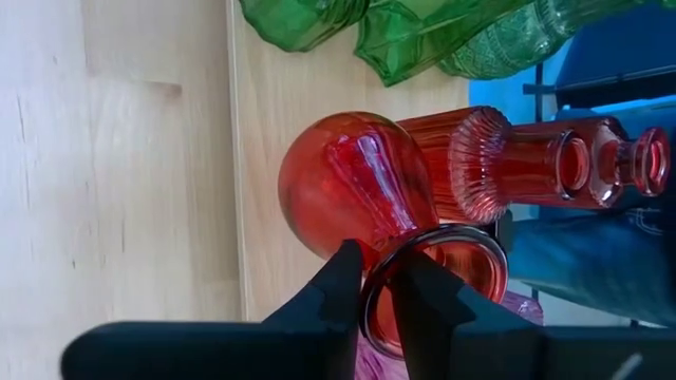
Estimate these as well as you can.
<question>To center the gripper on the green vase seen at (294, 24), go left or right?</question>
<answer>left</answer>
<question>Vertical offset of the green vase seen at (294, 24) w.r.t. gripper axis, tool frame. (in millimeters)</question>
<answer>77 up</answer>
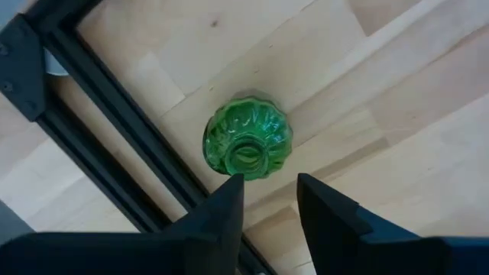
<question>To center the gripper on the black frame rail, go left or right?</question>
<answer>left</answer>
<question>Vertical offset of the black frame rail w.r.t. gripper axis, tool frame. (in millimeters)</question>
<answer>72 up</answer>
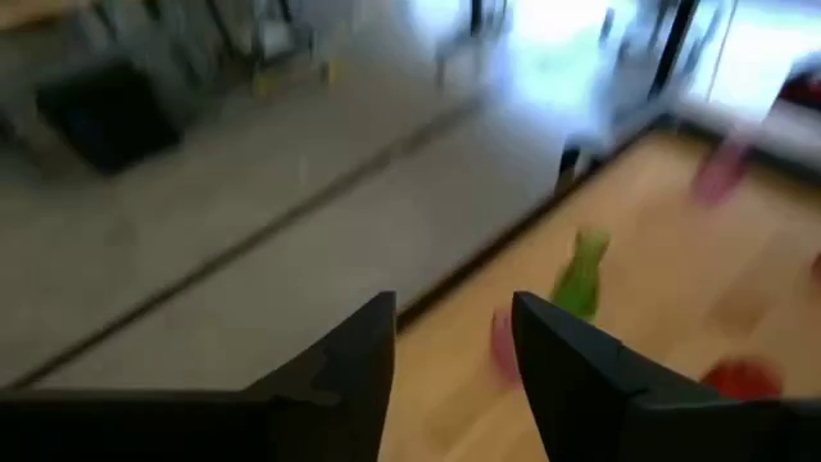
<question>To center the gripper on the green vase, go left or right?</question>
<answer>right</answer>
